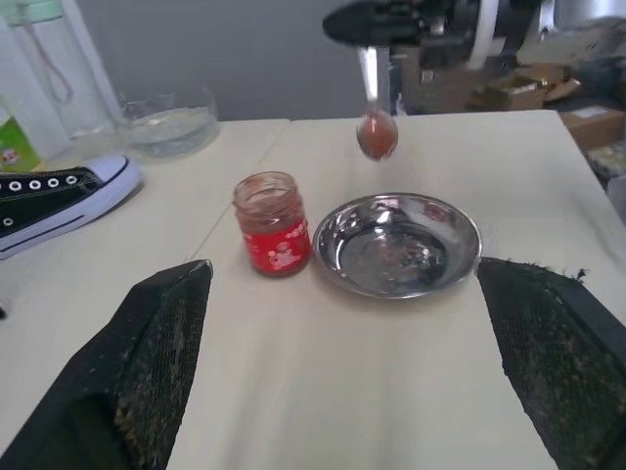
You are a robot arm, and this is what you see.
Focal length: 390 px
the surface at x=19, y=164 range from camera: 56.8cm
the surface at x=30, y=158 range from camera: 59.8cm
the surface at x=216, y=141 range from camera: 66.5cm
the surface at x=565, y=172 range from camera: 42.3cm
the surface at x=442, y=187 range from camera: 43.2cm
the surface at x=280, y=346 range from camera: 29.9cm
